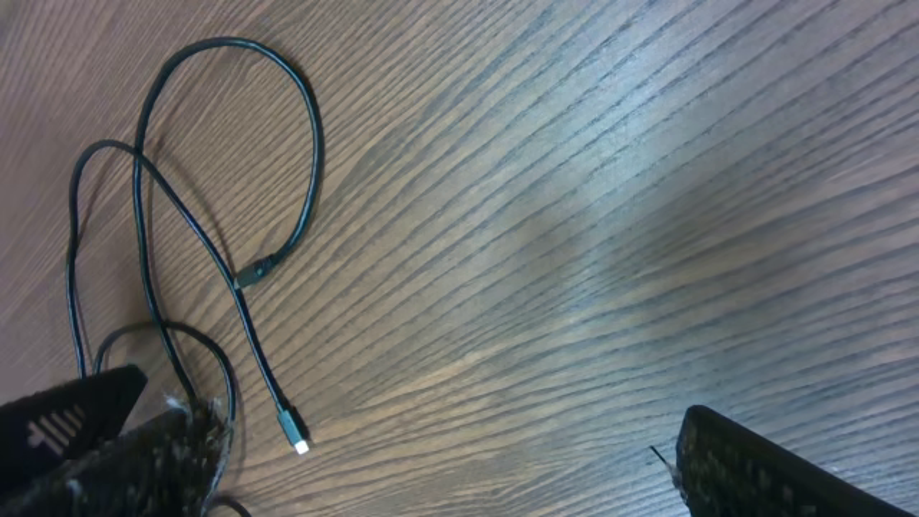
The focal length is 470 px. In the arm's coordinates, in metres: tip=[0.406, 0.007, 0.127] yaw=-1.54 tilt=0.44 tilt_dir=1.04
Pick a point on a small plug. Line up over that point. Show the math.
Small plug: pixel (289, 417)
Where the gripper would land: (563, 277)
Gap right in the image: about -0.170 m
Gap up in the image: about -0.109 m
Image right, in the arm's axes = (cos(yaw), sin(yaw)) = (cos(-1.54), sin(-1.54)) = (0.031, -1.000)
Image up, in the arm's axes = (-sin(yaw), cos(yaw)) = (1.000, 0.031)
Move = gap right * image right + gap up * image up = -0.170 * (0.031, -1.000) + (-0.109) * (1.000, 0.031) = (-0.114, 0.167) m
Goal = tip + move = (0.406, 0.007) + (-0.114, 0.167) = (0.292, 0.174) m
Length of the move = sqrt((-0.114)^2 + 0.167^2) = 0.202 m
Lined up already (within 0.02 m)? 0.202 >= 0.02, so no
